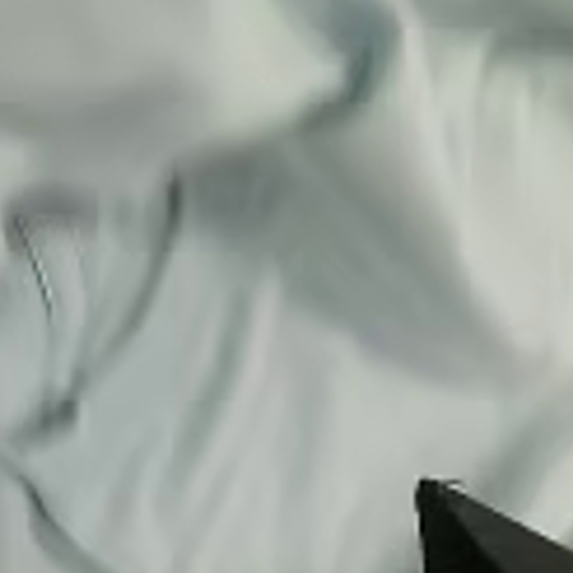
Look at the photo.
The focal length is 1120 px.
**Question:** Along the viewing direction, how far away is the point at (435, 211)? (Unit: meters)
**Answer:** 0.394 meters

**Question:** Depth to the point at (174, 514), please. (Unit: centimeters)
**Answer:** 34.4 centimeters

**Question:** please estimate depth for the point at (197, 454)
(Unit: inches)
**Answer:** 13.6 inches

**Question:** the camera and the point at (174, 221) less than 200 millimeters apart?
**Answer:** No

